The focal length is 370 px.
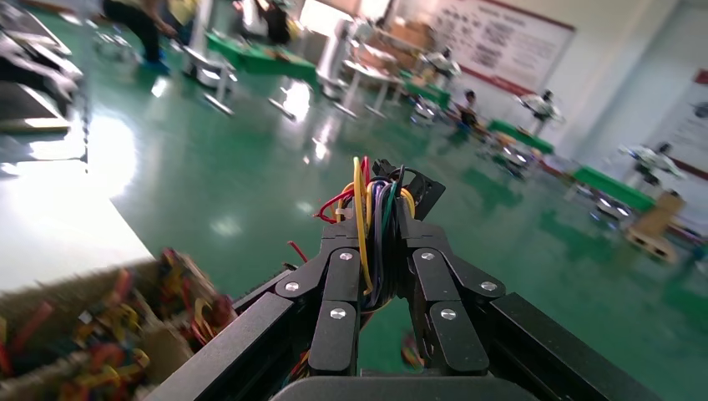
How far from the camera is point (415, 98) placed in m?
6.719

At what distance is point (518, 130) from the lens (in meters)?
5.433

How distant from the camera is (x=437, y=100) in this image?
6.520 meters

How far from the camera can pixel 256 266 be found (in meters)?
1.871

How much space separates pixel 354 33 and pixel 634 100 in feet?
13.317

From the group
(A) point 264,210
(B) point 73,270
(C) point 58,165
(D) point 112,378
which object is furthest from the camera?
(A) point 264,210

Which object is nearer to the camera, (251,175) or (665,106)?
(251,175)

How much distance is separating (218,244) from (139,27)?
10.114ft

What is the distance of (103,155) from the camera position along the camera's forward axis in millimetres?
2301

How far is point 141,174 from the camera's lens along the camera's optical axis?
88.61 inches

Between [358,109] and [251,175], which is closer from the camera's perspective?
[251,175]

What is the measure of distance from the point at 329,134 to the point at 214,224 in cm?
215.5

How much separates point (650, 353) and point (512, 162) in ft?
11.832

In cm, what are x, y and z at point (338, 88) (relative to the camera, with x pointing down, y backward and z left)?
(-176.0, -555.6, 27.1)

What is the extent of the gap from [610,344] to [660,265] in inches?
86.81

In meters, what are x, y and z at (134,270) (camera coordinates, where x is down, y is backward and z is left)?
(0.090, -0.493, 0.302)

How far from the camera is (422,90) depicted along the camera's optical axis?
6.542 metres

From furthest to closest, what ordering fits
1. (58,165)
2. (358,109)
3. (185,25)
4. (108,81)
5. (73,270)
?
(358,109)
(185,25)
(108,81)
(58,165)
(73,270)

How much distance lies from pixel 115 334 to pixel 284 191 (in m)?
2.188

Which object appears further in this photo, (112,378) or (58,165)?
(58,165)

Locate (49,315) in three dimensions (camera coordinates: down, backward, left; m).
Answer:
(0.135, -0.437, 0.372)

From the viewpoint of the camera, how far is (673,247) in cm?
419.7

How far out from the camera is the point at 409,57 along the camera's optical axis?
21.697 ft
